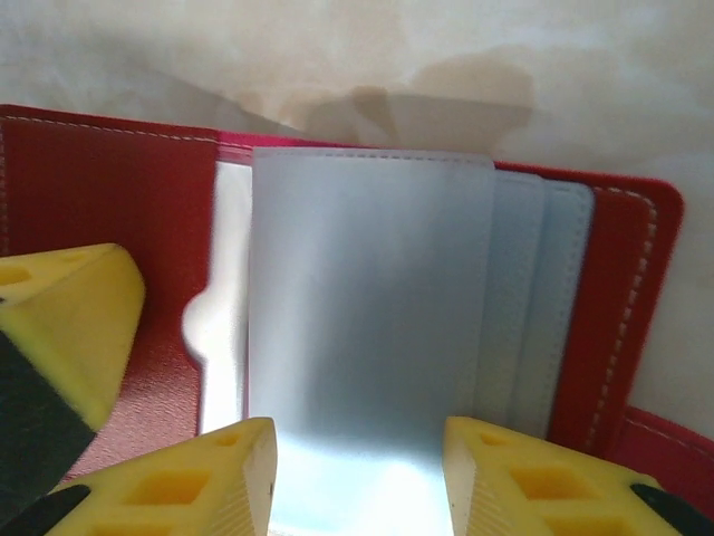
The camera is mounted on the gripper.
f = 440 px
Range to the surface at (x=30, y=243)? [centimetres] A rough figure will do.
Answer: 12 cm.
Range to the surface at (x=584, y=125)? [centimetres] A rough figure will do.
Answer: 8 cm.
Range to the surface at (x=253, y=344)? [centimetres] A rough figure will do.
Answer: 10 cm.
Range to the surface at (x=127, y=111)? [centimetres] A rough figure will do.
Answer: 14 cm.
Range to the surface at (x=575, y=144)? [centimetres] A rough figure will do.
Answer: 8 cm.
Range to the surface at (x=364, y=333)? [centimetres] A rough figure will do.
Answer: 9 cm.
